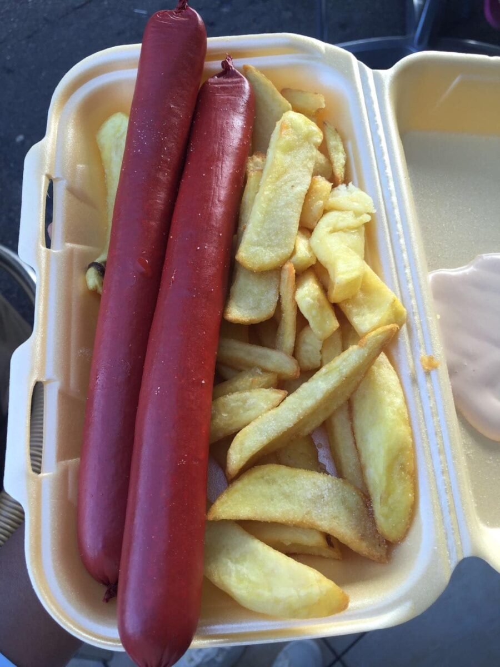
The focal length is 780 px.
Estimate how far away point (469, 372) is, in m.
0.342
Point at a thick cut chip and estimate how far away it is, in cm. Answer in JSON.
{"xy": [385, 448], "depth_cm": 28.3}
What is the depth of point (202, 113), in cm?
32.8
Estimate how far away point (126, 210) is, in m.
0.307
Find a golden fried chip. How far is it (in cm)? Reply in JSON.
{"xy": [303, 504], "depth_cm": 27.8}
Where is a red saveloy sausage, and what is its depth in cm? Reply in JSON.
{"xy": [133, 277], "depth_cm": 30.0}
